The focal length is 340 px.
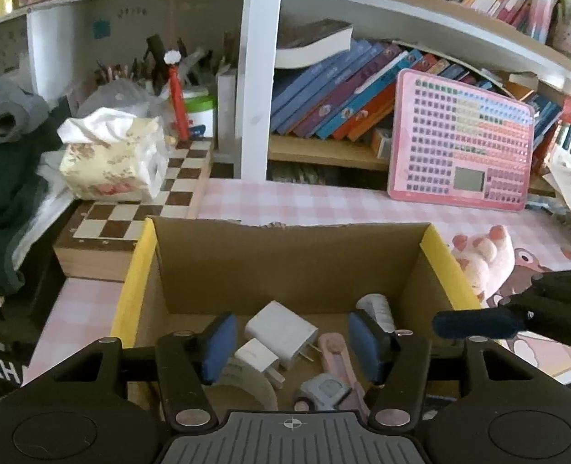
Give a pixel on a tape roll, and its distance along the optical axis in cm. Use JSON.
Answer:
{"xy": [252, 383], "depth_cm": 25.1}

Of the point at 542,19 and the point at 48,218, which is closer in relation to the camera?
the point at 48,218

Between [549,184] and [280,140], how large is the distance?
616 mm

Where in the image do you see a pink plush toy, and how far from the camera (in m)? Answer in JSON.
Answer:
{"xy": [486, 258], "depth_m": 0.337}

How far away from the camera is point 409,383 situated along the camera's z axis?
6.9 cm

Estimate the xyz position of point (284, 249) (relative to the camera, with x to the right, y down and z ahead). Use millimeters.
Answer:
(-1, 14, 277)

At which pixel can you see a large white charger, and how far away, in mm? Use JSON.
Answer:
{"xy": [281, 329], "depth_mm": 289}

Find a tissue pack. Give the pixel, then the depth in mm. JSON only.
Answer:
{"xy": [110, 158], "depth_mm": 338}

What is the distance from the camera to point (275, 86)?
54.9 cm

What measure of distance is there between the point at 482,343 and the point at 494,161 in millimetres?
582

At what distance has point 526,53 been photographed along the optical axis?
0.507m

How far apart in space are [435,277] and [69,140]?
1.339 ft

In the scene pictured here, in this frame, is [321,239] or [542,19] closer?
[321,239]

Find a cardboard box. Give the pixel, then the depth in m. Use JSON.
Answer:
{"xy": [136, 280], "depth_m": 0.204}

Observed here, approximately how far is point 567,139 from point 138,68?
1.007m

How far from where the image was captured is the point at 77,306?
30.9 cm

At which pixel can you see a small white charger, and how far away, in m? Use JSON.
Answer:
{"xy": [257, 358], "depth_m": 0.262}

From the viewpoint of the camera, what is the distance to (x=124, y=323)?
0.179 meters

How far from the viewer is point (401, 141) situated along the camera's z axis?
20.13 inches

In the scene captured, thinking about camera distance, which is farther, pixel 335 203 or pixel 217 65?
pixel 217 65

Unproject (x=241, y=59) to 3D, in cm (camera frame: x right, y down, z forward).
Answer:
(-6.5, -24.7, 44.1)

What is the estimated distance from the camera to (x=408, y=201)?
54.0 cm

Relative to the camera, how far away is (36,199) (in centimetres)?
33.7
